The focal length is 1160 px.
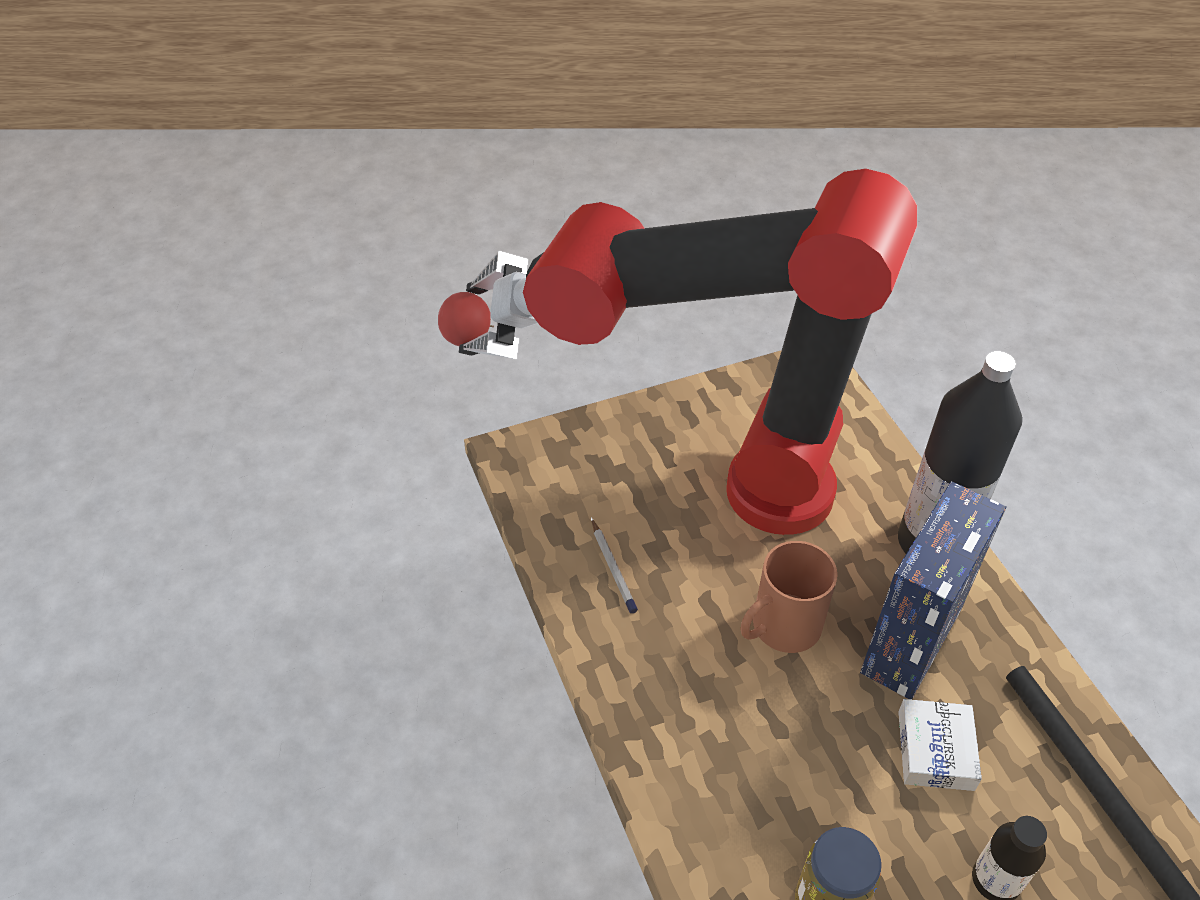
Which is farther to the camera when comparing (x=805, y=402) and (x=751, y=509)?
(x=751, y=509)

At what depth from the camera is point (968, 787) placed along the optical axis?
121.8cm

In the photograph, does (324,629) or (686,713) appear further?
(324,629)

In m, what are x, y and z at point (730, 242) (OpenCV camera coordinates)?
(0.131, -0.209, 1.163)

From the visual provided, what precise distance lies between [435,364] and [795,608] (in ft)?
5.906

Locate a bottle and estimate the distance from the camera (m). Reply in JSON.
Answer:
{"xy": [1010, 859], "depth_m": 1.085}

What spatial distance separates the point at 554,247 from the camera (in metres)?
1.200

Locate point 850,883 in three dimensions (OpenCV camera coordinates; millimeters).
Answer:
(227, 393, 1048)

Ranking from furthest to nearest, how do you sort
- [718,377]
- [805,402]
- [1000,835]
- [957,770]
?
1. [718,377]
2. [805,402]
3. [957,770]
4. [1000,835]

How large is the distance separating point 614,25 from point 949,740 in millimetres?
2631

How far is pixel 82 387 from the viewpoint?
9.328ft

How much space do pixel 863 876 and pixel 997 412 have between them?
0.496 m

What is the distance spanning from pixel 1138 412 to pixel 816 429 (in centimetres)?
182.6

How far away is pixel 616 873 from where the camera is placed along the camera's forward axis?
206.3 centimetres

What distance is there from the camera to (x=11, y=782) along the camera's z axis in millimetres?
2166

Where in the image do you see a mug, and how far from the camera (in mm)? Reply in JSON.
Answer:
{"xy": [784, 612], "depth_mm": 1276}

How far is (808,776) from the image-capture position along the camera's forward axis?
1233mm

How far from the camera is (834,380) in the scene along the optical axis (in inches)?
50.05

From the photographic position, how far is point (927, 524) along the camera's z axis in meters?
1.209
